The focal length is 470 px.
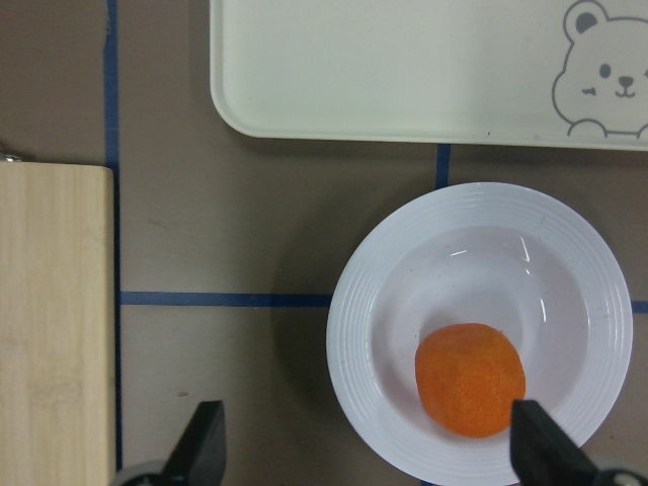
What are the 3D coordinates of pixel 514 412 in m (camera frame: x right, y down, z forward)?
(0.057, 0.051, 0.143)

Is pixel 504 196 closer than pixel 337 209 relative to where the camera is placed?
Yes

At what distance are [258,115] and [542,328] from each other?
27.4 centimetres

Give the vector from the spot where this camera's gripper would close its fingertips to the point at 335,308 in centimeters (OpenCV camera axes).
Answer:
(-0.6, -1.3, 17.1)

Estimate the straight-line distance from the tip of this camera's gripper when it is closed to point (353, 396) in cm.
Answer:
18.7

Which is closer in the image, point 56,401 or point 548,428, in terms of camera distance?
point 548,428

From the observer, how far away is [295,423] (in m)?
0.370

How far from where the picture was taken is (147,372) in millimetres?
359

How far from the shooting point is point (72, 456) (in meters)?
0.352

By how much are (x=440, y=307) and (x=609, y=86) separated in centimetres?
21.5

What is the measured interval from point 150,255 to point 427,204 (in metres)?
0.208

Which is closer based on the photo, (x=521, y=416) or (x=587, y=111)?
(x=521, y=416)

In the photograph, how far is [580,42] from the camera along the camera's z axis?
35.8 cm

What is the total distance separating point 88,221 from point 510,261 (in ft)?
1.031

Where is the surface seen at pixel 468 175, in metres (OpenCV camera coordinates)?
(0.110, -0.054, 0.363)

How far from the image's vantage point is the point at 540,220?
33.8 centimetres

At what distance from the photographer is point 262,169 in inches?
13.92

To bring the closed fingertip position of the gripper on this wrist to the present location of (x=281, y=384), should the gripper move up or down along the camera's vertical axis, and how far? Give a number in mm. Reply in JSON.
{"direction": "down", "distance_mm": 51}

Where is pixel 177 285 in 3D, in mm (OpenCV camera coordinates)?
(-113, 30, 356)

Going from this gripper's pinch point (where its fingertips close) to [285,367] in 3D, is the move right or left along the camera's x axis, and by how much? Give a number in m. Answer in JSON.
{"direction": "left", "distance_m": 0.045}

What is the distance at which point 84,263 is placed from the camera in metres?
0.341

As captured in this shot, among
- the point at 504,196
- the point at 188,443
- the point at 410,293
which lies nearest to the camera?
the point at 188,443

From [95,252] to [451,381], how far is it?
26.5 centimetres

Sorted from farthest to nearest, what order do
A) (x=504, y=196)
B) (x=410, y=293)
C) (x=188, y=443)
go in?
(x=410, y=293), (x=504, y=196), (x=188, y=443)

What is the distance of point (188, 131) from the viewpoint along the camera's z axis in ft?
1.143

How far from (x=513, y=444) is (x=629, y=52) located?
349mm

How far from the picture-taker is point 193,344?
36.0 cm
